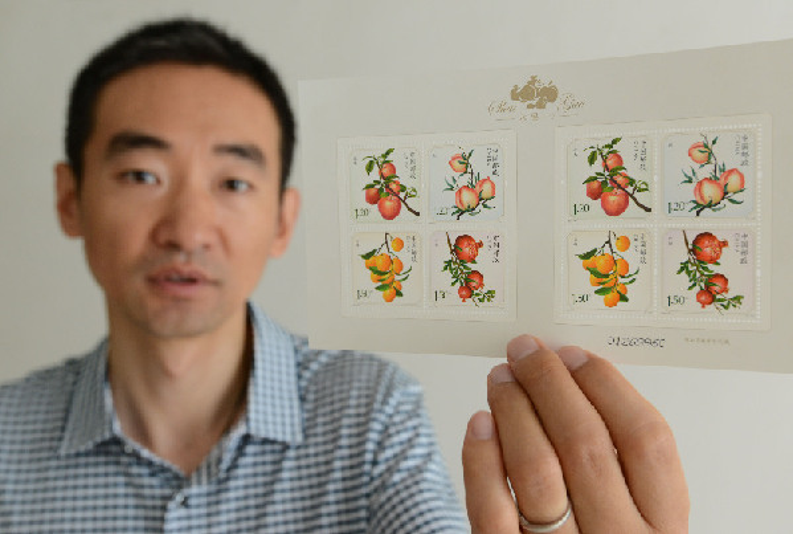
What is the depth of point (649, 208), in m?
0.272
